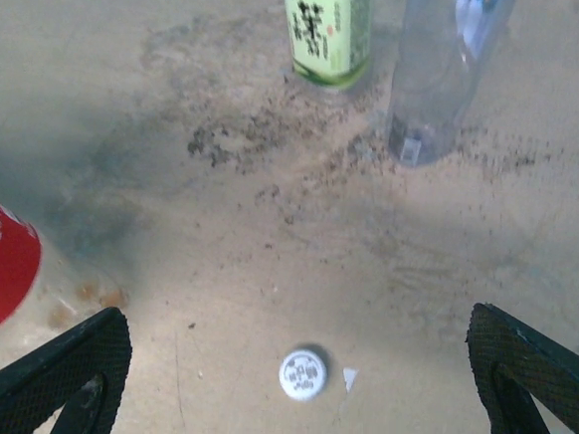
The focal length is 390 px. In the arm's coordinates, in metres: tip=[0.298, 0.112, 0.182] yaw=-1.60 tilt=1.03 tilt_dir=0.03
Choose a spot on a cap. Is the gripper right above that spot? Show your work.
Cap: at (302, 374)
Where the gripper would land: (326, 389)
Offset right in the image ≈ -0.013 m
Offset up in the image ≈ 0.008 m
Image right, in the arm's axes = (cos(yaw), sin(yaw)) = (cos(-1.60), sin(-1.60)) = (-0.029, -1.000)
Image up, in the arm's axes = (-sin(yaw), cos(yaw)) = (1.000, -0.029)
Move = offset right * image right + offset up * image up = -0.013 * (-0.029, -1.000) + 0.008 * (1.000, -0.029) = (0.008, 0.013) m
Goal = tip + move = (0.298, 0.112) + (0.008, 0.013) = (0.306, 0.125) m
Distance to move = sqrt(0.008^2 + 0.013^2) = 0.015 m
Lined up (within 0.02 m)? 0.015 < 0.02, so yes
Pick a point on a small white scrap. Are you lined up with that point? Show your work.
Small white scrap: at (351, 379)
Where the gripper would land: (326, 389)
Offset right in the image ≈ 0.017 m
Offset up in the image ≈ 0.006 m
Image right, in the arm's axes = (cos(yaw), sin(yaw)) = (cos(-1.60), sin(-1.60)) = (-0.029, -1.000)
Image up, in the arm's axes = (-sin(yaw), cos(yaw)) = (1.000, -0.029)
Move = offset right * image right + offset up * image up = 0.017 * (-0.029, -1.000) + 0.006 * (1.000, -0.029) = (0.006, -0.017) m
Goal = tip + move = (0.298, 0.112) + (0.006, -0.017) = (0.304, 0.095) m
Distance to move = sqrt(0.006^2 + (-0.017)^2) = 0.018 m
Lined up (within 0.02 m)? 0.018 < 0.02, so yes
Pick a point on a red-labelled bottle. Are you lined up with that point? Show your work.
Red-labelled bottle: at (0, 265)
Where the gripper would land: (326, 389)
Offset right in the image ≈ -0.135 m
Offset up in the image ≈ 0.039 m
Image right, in the arm's axes = (cos(yaw), sin(yaw)) = (cos(-1.60), sin(-1.60)) = (-0.029, -1.000)
Image up, in the arm's axes = (-sin(yaw), cos(yaw)) = (1.000, -0.029)
Move = offset right * image right + offset up * image up = -0.135 * (-0.029, -1.000) + 0.039 * (1.000, -0.029) = (0.043, 0.134) m
Goal = tip + move = (0.298, 0.112) + (0.043, 0.134) = (0.341, 0.246) m
Distance to move = sqrt(0.043^2 + 0.134^2) = 0.141 m
Lined up (within 0.02 m)? 0.141 >= 0.02, so no
